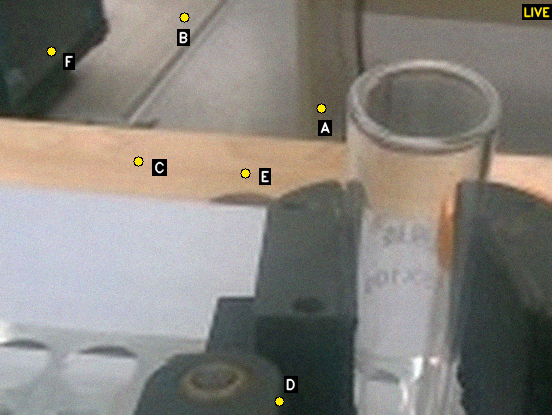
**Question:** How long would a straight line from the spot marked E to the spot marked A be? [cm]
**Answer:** 121.2 centimetres

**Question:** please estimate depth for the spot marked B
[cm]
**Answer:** 244.5 centimetres

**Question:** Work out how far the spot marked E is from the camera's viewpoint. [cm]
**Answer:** 46.7 centimetres

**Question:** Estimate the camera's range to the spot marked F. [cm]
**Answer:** 188.4 centimetres

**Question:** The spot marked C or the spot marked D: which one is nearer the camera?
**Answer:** The spot marked D

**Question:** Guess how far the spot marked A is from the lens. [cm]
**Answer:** 166.2 centimetres

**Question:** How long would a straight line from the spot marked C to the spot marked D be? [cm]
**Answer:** 42.1 centimetres

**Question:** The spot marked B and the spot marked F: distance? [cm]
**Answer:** 64.1 centimetres

